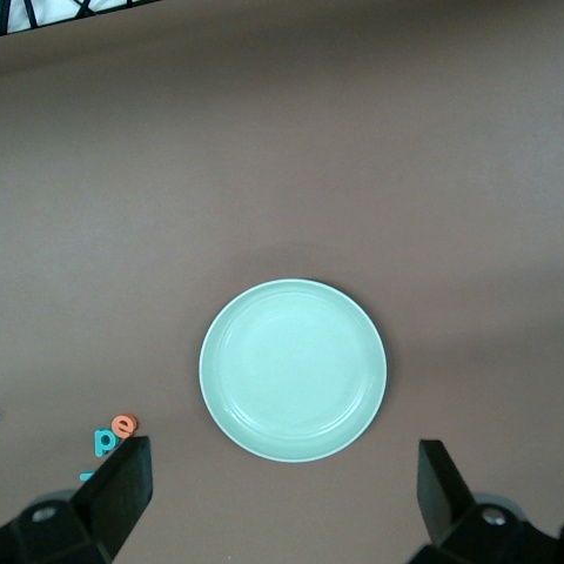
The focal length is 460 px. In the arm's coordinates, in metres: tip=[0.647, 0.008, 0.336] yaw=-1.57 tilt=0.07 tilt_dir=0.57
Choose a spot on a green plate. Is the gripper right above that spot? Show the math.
Green plate: at (294, 363)
Going straight down, the gripper lands at: (318, 321)
Error right in the image ~ -0.027 m
Error up in the image ~ -0.046 m
Image right, in the arm's axes = (cos(yaw), sin(yaw)) = (cos(-1.57), sin(-1.57)) = (0.001, -1.000)
Image up, in the arm's axes = (-sin(yaw), cos(yaw)) = (1.000, 0.001)
Move = error right * image right + error up * image up = -0.027 * (0.001, -1.000) + (-0.046) * (1.000, 0.001) = (-0.046, 0.027) m
Target = tip + move = (0.647, 0.008) + (-0.046, 0.027) = (0.601, 0.035) m
Distance to move = sqrt((-0.046)**2 + 0.027**2) = 0.053 m
Lined up (within 0.02 m)? 0.053 >= 0.02, so no
